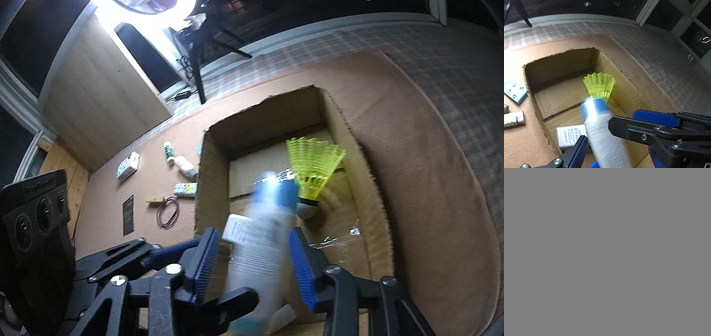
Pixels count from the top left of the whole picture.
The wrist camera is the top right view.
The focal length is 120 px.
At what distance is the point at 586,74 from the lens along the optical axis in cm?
28.0

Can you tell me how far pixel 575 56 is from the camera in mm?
243

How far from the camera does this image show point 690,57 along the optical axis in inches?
35.43

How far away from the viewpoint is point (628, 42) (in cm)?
50.8

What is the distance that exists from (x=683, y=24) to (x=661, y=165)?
1508 mm

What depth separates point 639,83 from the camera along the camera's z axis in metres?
0.336

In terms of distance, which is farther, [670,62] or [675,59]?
[675,59]

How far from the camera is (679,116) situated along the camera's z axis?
4.67 inches

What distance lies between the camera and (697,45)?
1.052 metres

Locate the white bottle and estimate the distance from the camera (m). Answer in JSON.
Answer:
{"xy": [606, 144], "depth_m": 0.149}

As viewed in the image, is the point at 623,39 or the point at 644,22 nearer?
the point at 623,39

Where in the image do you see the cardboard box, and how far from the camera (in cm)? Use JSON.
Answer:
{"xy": [571, 59], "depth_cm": 24.1}

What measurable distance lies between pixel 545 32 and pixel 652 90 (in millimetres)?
424

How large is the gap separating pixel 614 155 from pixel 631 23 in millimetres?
808

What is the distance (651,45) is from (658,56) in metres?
0.098

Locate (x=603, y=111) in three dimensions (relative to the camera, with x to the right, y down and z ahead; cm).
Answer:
(-0.7, 4.4, 19.0)

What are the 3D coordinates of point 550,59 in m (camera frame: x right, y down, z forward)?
(-0.106, -0.050, 0.206)

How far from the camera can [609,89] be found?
0.223 meters

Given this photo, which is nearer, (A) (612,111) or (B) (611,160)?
(B) (611,160)
